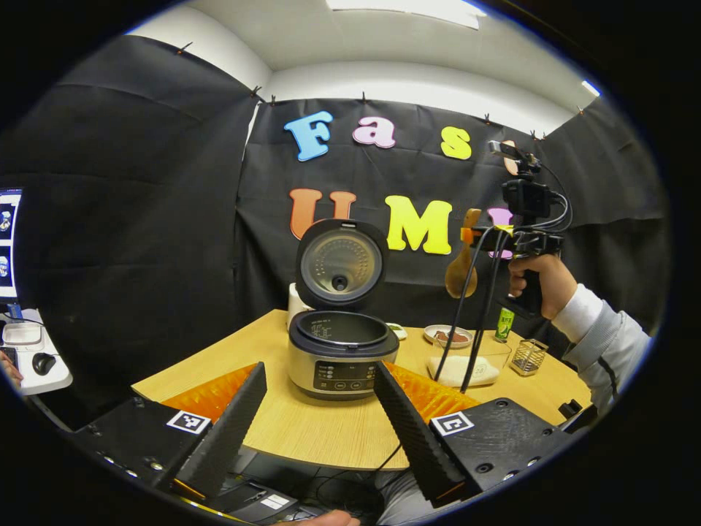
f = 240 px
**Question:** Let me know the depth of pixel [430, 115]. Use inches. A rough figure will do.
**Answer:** About 40 inches from the camera.

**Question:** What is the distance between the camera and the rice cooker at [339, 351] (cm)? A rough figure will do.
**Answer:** Close to 35 centimetres.

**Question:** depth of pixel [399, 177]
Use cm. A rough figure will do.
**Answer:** Depth: 103 centimetres.

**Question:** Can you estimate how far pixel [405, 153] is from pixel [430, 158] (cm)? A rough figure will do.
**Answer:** About 13 centimetres, straight-line.

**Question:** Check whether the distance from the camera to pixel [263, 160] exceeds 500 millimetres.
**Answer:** yes

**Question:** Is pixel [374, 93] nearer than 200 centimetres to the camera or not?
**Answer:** yes

